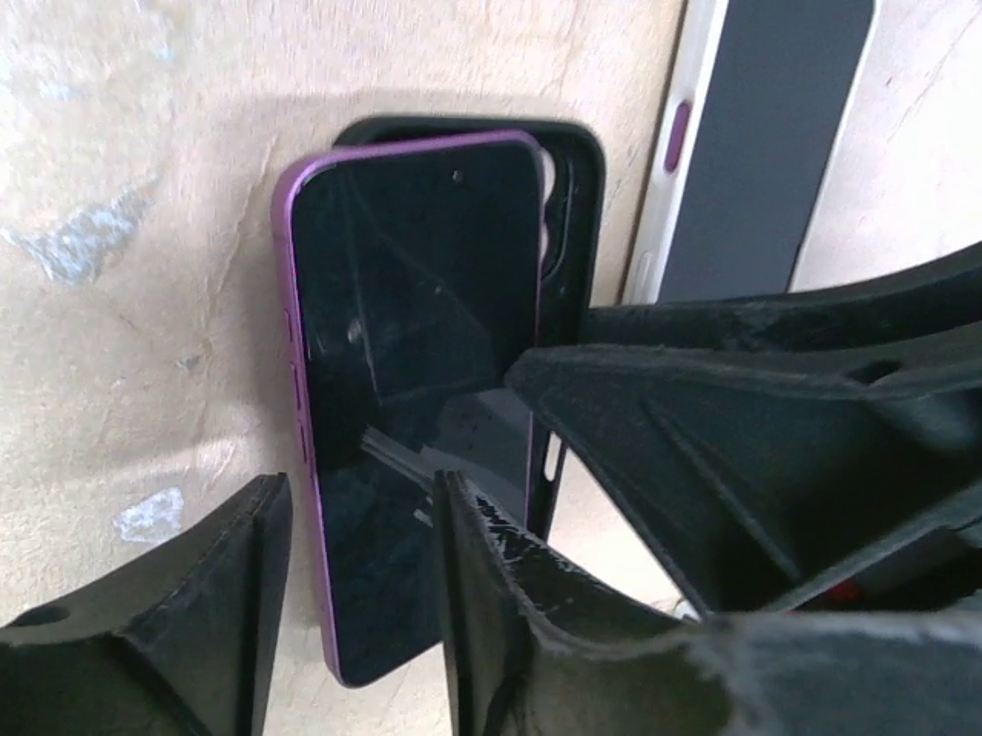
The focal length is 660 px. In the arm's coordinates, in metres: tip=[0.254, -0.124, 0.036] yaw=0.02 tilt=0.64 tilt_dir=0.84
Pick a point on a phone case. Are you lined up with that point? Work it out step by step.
Phone case: pixel (573, 215)
Spot straight below the gripper: (334, 451)
Gap right in the picture ≈ 0.073 m
Gap up in the picture ≈ 0.053 m
Picture right, in the arm's axes = (cos(yaw), sin(yaw)) = (cos(0.02), sin(0.02)) = (1.000, 0.020)
Picture up, in the arm's axes = (-sin(yaw), cos(yaw)) = (-0.020, 1.000)
Move = gap right × picture right + gap up × picture up = 0.073 × (1.000, 0.020) + 0.053 × (-0.020, 1.000) = (0.072, 0.054) m
New position = tip + move = (0.254, -0.124) + (0.072, 0.054) = (0.326, -0.070) m
Distance to move = √(0.072² + 0.054²) = 0.090 m
Lined up (within 0.02 m)? 0.090 ≥ 0.02, so no
